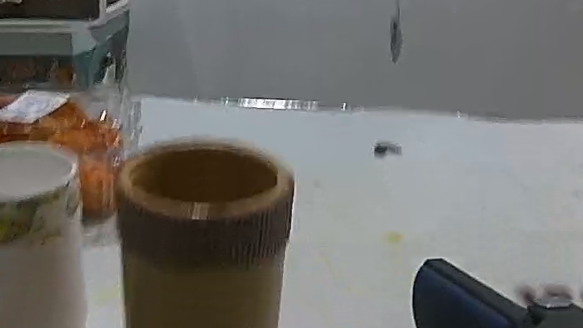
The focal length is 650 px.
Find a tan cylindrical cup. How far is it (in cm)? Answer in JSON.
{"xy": [204, 217], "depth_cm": 23.3}
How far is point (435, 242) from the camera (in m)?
0.434
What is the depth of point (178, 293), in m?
0.246
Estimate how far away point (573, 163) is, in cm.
54.9
